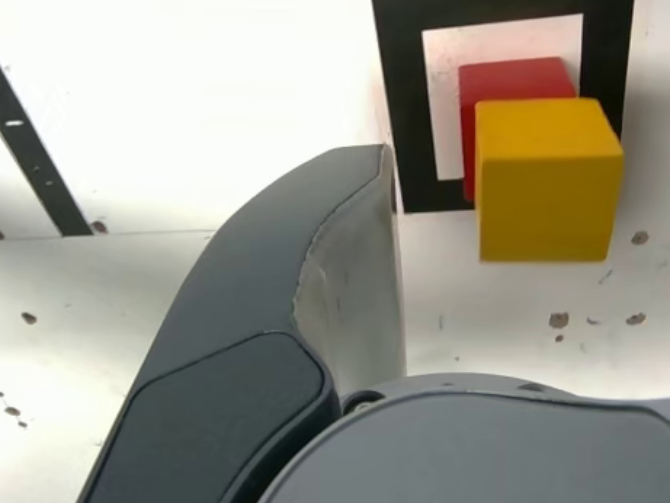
- Grasp planning: width of the yellow cube at [550, 154]? Give it in cm.
- 4.1 centimeters.
- The red cube at [521, 79] and the black strip at [38, 173]: which one is nearer to the camera?
- The red cube.
- Now find how far the red cube at [521, 79] is from the black strip at [38, 173]. Give it in cm.
- 23.9 centimeters.
- What's the range from the camera to the yellow cube at [550, 154]? Give it in cm.
- 16.2 centimeters.
